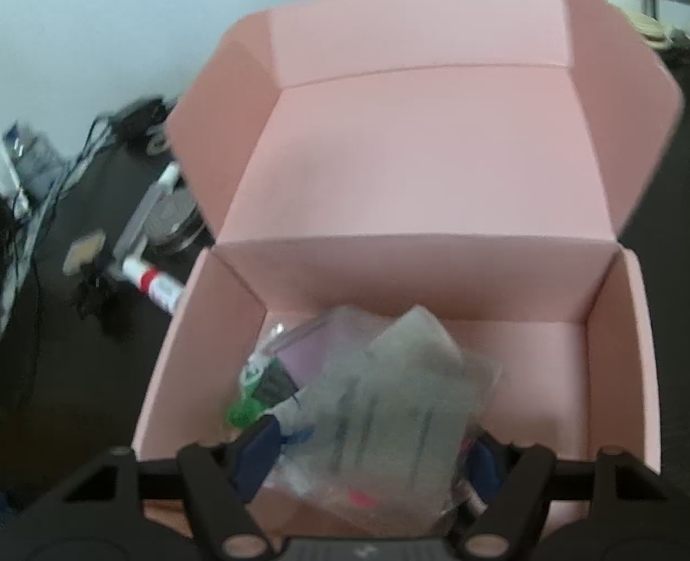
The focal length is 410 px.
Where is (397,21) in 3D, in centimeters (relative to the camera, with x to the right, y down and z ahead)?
(2.6, -14.3, 19.0)

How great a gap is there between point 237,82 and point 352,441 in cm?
17.4

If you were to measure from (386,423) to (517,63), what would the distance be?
0.19m

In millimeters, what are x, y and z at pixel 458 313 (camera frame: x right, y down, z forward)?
(51, 14, 179)

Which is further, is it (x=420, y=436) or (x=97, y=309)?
(x=97, y=309)

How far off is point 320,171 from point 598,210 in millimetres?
117

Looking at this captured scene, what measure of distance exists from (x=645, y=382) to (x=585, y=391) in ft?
0.19

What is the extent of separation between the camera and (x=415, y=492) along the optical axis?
11.1 cm

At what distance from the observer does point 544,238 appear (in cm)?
13.2

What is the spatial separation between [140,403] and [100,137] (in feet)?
1.45

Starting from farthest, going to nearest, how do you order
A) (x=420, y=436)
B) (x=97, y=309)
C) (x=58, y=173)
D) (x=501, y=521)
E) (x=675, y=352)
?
(x=58, y=173) → (x=97, y=309) → (x=675, y=352) → (x=420, y=436) → (x=501, y=521)

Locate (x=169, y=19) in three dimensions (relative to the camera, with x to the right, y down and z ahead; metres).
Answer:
(-0.209, -0.316, 0.383)

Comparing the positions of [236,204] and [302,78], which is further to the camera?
[302,78]

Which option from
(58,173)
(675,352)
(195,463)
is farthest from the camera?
(58,173)

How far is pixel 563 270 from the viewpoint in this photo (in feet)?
0.46

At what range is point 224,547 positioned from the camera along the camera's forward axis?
5.2 cm

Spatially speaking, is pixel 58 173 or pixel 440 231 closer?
pixel 440 231

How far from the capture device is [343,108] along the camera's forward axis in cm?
19.7

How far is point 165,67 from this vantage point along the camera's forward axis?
436 millimetres

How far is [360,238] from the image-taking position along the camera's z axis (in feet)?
0.51

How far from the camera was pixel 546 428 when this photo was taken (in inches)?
5.70

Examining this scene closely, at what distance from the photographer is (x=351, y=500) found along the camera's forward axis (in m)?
0.11
